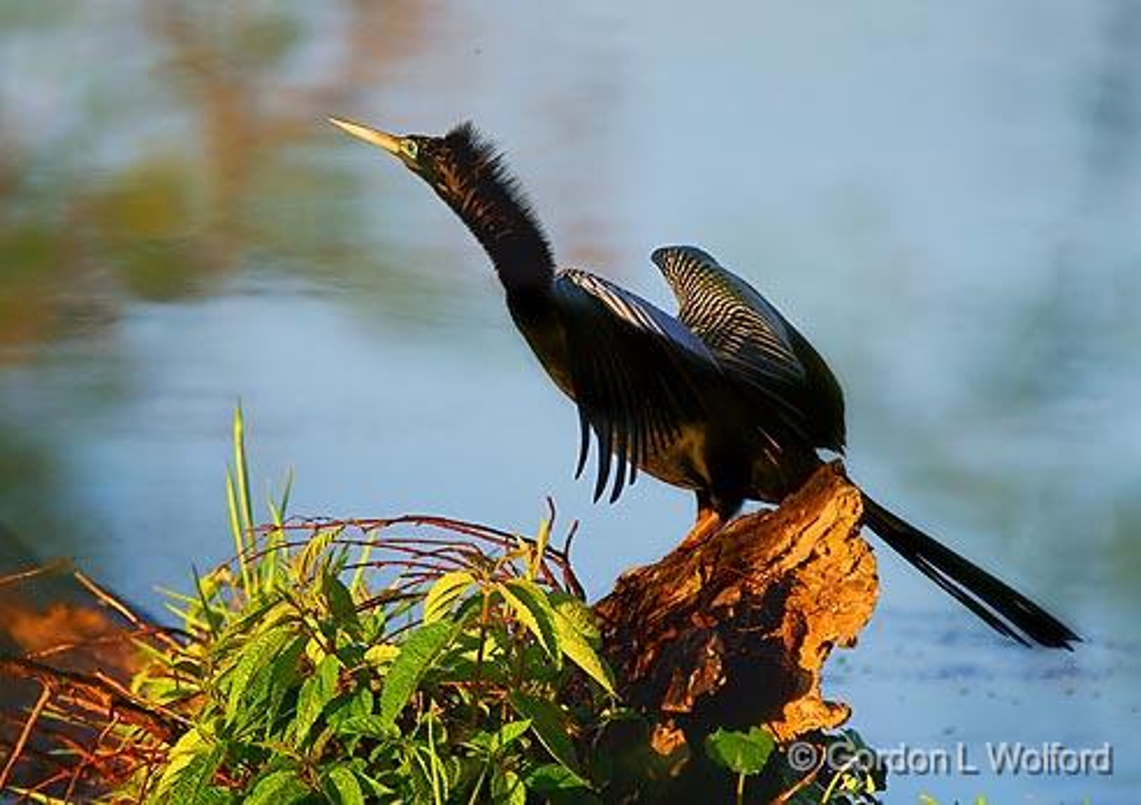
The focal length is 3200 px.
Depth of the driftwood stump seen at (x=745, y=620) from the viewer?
2.51m.
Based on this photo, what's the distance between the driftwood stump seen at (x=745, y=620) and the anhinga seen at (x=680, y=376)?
0.25m.
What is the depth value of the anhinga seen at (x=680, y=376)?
2.66m.
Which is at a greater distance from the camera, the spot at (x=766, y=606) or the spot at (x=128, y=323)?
The spot at (x=128, y=323).
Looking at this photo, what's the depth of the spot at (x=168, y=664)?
2.46m.
